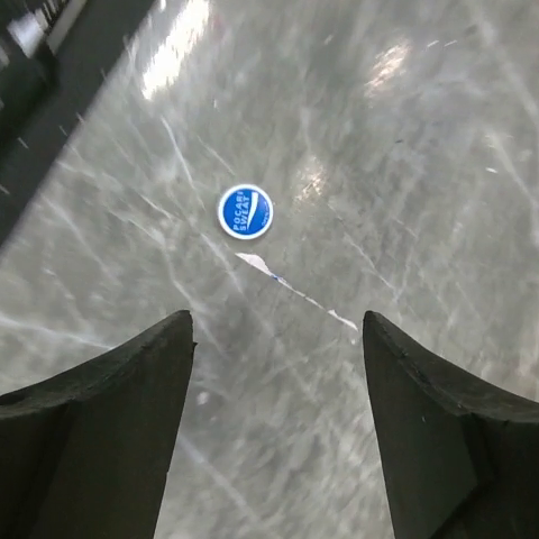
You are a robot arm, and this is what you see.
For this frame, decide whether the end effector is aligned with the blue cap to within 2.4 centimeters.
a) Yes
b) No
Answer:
b) No
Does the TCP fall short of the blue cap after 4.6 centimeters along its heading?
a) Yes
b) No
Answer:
a) Yes
